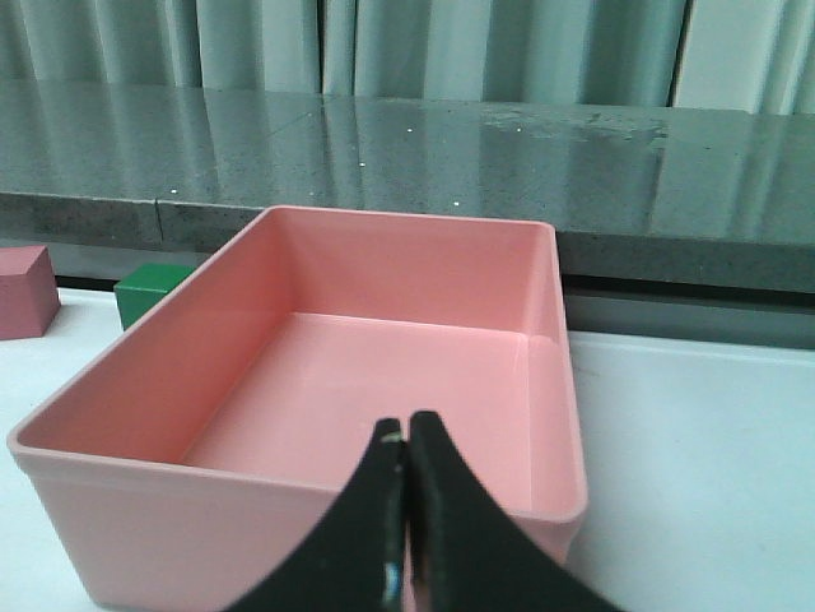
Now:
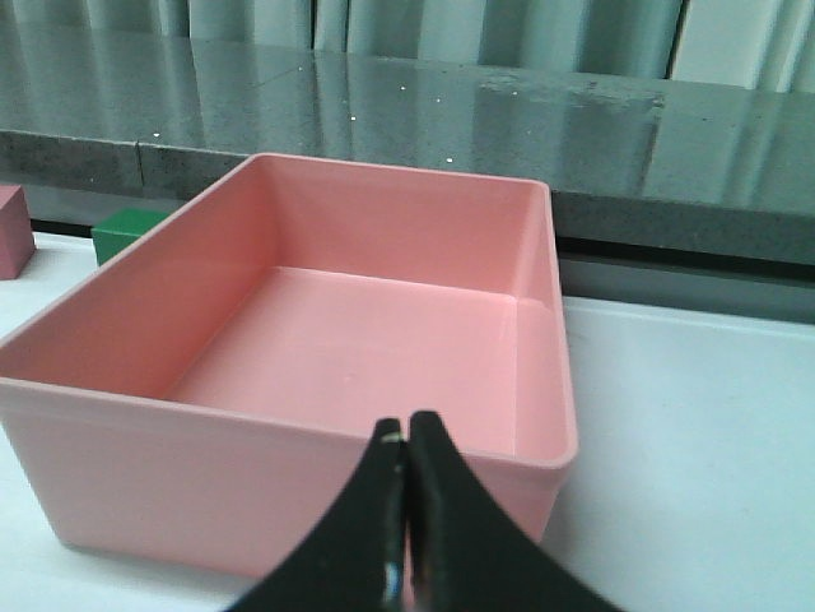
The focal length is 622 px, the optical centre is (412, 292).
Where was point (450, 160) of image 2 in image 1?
[457, 203]
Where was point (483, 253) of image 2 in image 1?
[492, 293]
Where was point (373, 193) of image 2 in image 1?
[383, 239]
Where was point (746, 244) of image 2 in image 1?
[753, 275]
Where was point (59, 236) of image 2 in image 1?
[82, 291]
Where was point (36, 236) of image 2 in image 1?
[60, 292]
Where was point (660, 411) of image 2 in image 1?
[674, 448]
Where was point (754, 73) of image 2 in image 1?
[756, 96]
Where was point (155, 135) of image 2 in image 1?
[173, 192]
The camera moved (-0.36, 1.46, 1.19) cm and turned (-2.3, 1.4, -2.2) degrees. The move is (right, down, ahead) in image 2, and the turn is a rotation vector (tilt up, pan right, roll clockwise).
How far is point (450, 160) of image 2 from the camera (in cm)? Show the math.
Match in image 1: (457, 203)
Lens distortion: small
Corrected for the turn = (457, 203) rotated by (2.3, -1.4, 2.2) degrees = (446, 179)
Disparity in y = 179 - 160 = 19 px
Pixels from centre = 179 - 292 = -113 px
Depth = (focal length · move down - pixels from centre · move ahead) / disparity = (622 · 1.46 - (-113) · 1.19) / 19 = (908.12 - (-134.47)) / 19 = 1042.59 / 19 = 54.9 cm
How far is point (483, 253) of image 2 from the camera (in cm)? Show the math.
Match in image 1: (492, 293)
Lens distortion: small
Corrected for the turn = (492, 293) rotated by (2.3, -1.4, 2.2) degrees = (477, 271)
Disparity in y = 271 - 253 = 18 px
Pixels from centre = 271 - 292 = -21 px
Depth = (focal length · move down - pixels from centre · move ahead) / disparity = (622 · 1.46 - (-21) · 1.19) / 18 = (908.12 - (-24.99)) / 18 = 933.11 / 18 = 51.8 cm
